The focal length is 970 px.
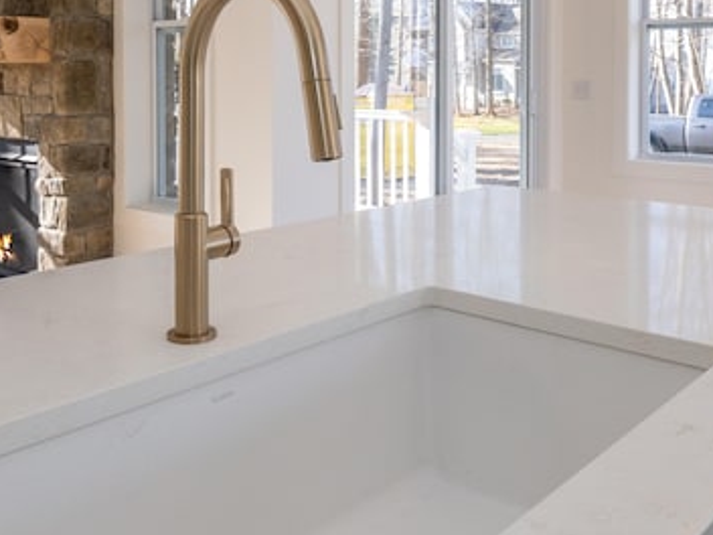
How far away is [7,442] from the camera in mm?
805

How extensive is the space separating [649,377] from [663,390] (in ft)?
0.07

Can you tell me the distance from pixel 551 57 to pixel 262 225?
7.88ft

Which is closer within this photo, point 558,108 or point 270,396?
point 270,396

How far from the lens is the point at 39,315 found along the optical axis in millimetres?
1159

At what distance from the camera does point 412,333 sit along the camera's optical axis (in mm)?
1280

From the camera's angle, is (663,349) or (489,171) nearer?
(663,349)

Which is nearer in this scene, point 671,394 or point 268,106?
point 671,394

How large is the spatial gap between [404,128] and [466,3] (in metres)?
0.81

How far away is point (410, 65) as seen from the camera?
16.1ft

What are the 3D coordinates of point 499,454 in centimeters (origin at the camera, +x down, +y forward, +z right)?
(24, 123, 18)

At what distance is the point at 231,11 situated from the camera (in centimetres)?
415

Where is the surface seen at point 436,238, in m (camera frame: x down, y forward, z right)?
(-0.05, 1.63, 0.13)

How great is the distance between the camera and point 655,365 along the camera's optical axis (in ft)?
3.58

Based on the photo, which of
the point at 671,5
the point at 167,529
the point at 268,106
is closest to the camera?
the point at 167,529

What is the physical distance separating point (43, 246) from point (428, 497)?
161 inches

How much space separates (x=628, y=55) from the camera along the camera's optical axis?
542 centimetres

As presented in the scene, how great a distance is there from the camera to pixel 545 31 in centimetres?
562

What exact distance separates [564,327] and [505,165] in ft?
14.7

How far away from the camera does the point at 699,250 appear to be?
154 centimetres

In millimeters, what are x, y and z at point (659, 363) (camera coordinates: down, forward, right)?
(109, 1087, 341)

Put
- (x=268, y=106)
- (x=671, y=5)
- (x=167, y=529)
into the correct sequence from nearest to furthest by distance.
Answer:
(x=167, y=529), (x=268, y=106), (x=671, y=5)

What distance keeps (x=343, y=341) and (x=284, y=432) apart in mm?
141
